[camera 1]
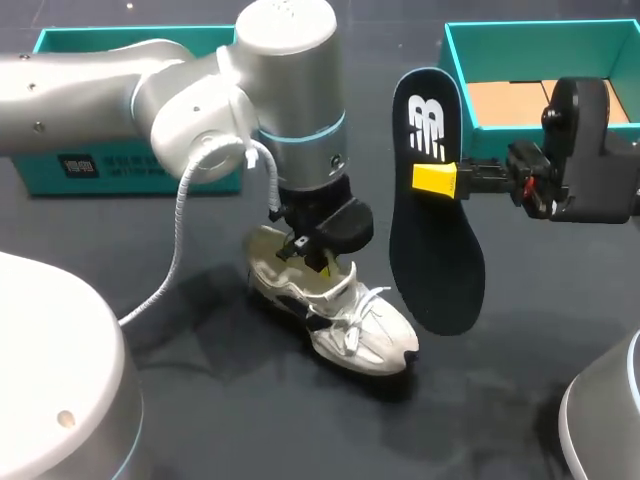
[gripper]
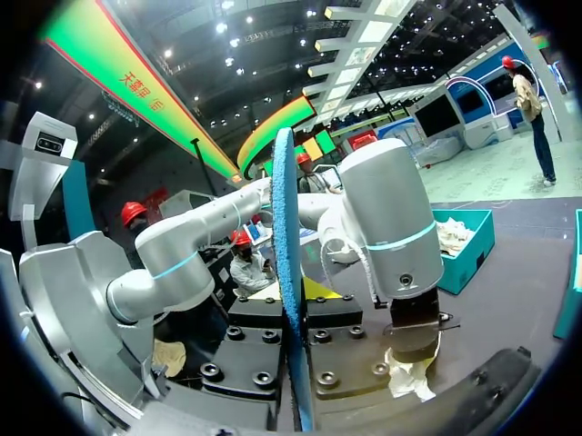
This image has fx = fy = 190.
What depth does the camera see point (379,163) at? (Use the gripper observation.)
0.18 meters

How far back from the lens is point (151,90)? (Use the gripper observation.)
3.40 meters

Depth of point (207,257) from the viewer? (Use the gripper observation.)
2.20 meters

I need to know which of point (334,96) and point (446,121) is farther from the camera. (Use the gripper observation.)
point (334,96)

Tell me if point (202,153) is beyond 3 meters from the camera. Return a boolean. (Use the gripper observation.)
true

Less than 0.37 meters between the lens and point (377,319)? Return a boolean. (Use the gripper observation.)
false

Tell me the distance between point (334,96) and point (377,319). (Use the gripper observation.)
9.10 meters

